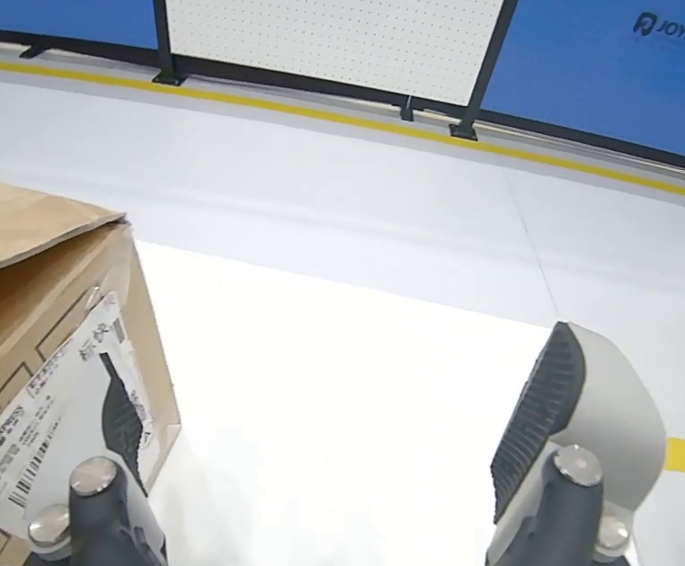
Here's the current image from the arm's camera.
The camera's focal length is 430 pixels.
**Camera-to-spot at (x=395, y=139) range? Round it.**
I'd say 2.1 m.

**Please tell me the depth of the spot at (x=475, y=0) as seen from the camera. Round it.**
Estimated at 2.0 m.

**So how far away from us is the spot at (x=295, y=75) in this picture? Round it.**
The camera is 2.3 m from the spot at (x=295, y=75).

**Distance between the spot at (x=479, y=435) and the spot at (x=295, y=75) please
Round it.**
My estimate is 2.3 m.

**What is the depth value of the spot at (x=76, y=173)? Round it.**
About 1.6 m from the camera.

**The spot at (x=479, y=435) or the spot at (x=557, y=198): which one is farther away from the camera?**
That would be the spot at (x=557, y=198).

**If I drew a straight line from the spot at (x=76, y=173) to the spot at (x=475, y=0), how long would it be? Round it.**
They're about 1.9 m apart.

